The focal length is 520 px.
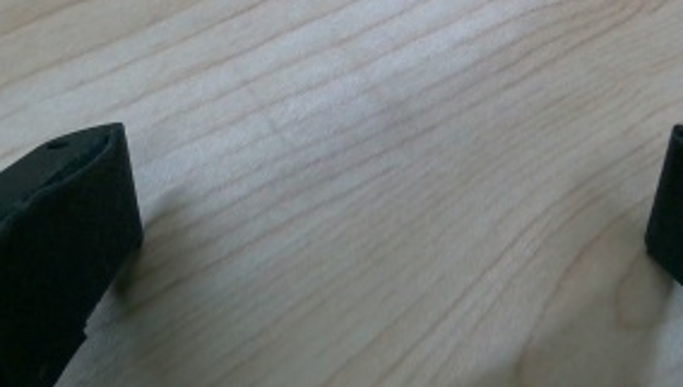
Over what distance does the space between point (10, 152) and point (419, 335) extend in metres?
0.10

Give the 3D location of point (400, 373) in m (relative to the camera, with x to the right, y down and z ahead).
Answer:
(0.012, 0.035, 0.103)

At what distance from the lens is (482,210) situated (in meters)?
0.11

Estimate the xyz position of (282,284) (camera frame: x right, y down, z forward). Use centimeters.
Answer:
(-1.2, 1.8, 10.8)

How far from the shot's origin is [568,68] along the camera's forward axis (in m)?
0.12

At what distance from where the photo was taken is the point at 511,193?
0.366ft

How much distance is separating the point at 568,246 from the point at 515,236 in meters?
0.01

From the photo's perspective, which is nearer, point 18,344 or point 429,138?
point 18,344

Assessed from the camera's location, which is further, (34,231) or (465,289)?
(465,289)

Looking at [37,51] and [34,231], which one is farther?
[37,51]

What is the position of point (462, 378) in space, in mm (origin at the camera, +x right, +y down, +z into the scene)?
(24, 36, 102)

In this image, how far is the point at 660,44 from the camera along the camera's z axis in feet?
0.39

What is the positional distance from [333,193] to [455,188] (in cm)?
2.7

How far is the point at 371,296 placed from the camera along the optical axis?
0.11m

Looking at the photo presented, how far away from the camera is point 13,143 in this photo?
11.9 cm

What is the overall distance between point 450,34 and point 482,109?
2.1 cm

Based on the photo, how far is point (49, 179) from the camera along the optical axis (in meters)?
0.07

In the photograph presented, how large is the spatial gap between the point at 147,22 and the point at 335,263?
0.250 feet

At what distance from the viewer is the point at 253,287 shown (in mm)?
107

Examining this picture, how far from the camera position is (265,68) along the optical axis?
0.12m

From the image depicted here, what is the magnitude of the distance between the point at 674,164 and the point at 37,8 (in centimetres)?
14.6
